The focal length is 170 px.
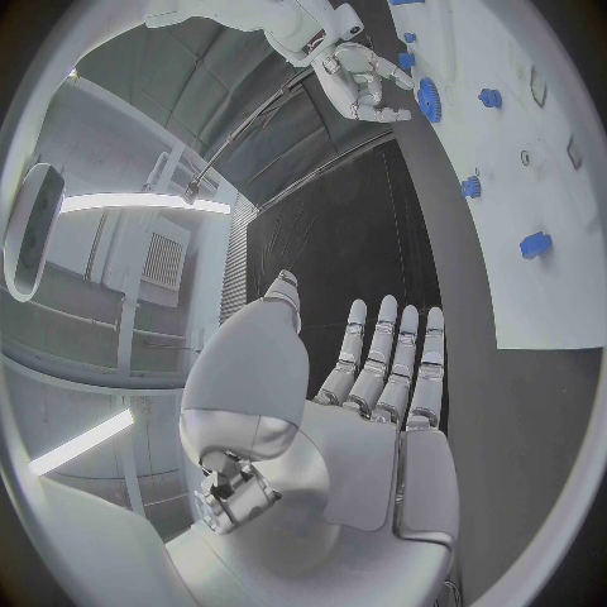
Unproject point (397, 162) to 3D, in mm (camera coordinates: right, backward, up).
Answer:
(447, -669, 558)

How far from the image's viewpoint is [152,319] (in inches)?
63.50

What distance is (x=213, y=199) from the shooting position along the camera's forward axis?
2074 mm

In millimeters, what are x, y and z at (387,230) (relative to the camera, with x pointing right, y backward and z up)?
(362, -696, 265)

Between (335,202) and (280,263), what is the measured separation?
1.579 ft

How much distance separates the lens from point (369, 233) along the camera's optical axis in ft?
2.48

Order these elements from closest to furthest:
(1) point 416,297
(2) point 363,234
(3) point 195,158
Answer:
(1) point 416,297, (2) point 363,234, (3) point 195,158

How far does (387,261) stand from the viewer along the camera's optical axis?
27.20 inches

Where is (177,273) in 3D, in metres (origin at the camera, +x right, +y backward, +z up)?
(-1.676, -1.874, 0.322)

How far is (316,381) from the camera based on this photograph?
87.4cm

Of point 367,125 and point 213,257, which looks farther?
point 213,257

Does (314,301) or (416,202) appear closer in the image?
(416,202)

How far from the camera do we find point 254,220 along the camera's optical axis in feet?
4.62

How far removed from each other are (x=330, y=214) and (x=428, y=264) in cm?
55.6

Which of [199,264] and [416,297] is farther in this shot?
[199,264]

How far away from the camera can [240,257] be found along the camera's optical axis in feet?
5.05

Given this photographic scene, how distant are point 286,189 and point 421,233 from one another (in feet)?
3.38

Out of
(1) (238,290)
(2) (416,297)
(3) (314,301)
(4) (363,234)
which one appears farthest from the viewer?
(1) (238,290)

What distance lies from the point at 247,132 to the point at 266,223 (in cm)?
56.9

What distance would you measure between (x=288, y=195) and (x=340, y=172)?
41.9 centimetres

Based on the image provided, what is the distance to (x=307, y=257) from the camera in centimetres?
99.1

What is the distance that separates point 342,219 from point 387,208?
0.25m

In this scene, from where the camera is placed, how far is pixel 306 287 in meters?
0.97
